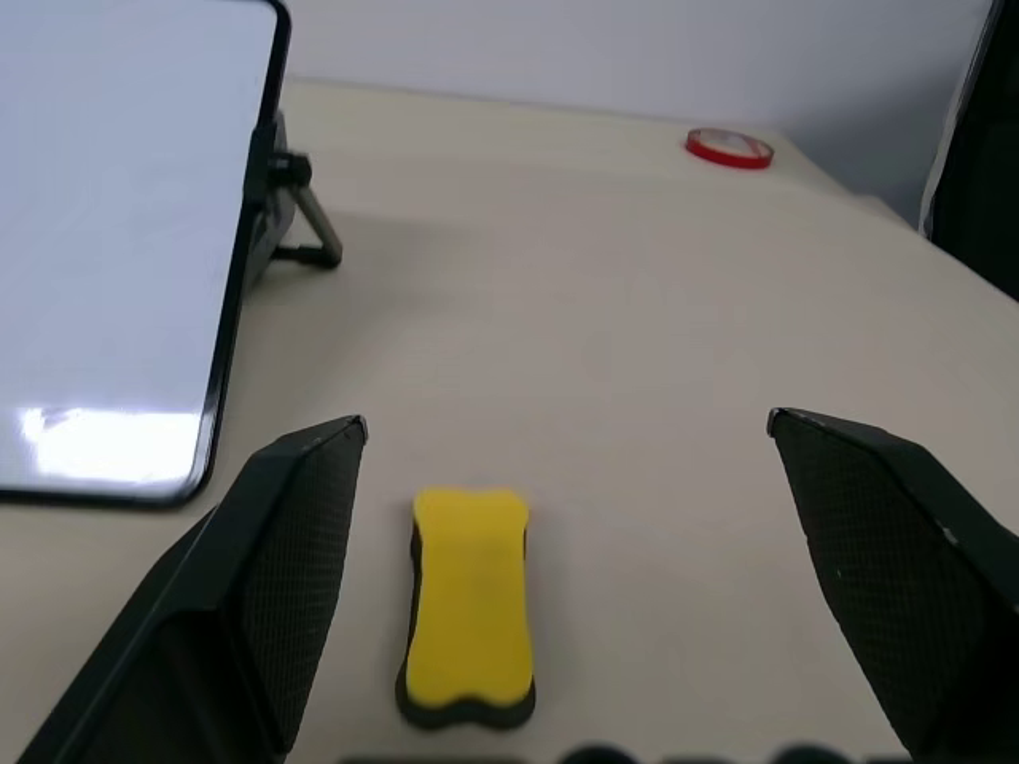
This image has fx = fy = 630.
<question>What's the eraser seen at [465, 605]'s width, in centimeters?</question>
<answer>The true width of the eraser seen at [465, 605] is 3.1 cm.</answer>
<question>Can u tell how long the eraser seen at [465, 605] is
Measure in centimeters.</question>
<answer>At its longest, the eraser seen at [465, 605] measures roughly 6.6 cm.</answer>
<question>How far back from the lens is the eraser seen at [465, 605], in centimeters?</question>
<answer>In this image, the depth of the eraser seen at [465, 605] is roughly 17.0 cm.</answer>
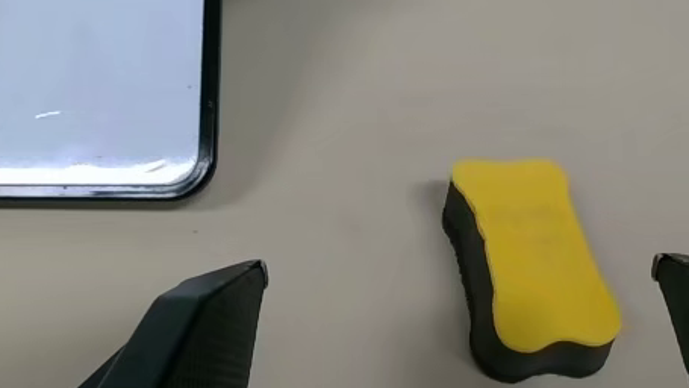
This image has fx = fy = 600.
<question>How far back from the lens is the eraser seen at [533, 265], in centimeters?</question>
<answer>In this image, the depth of the eraser seen at [533, 265] is roughly 16.2 cm.</answer>
